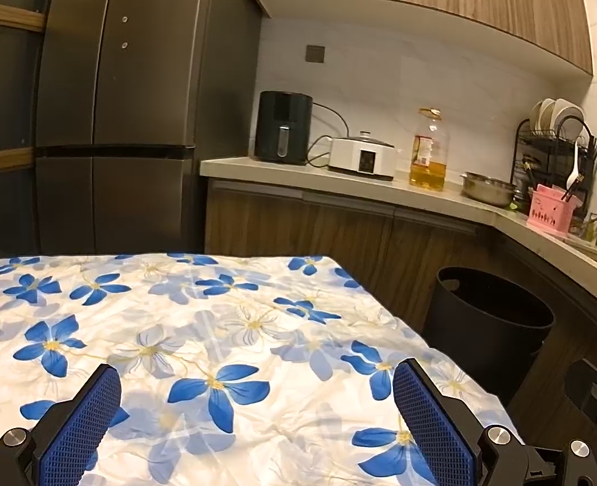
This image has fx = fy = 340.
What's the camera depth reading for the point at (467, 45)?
About 128.4 cm.
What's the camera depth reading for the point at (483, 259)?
About 103.6 cm.
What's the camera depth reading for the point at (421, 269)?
About 107.8 cm.
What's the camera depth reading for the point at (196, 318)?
About 41.9 cm.
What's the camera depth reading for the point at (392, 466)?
About 24.9 cm.
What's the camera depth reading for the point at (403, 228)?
About 105.4 cm.
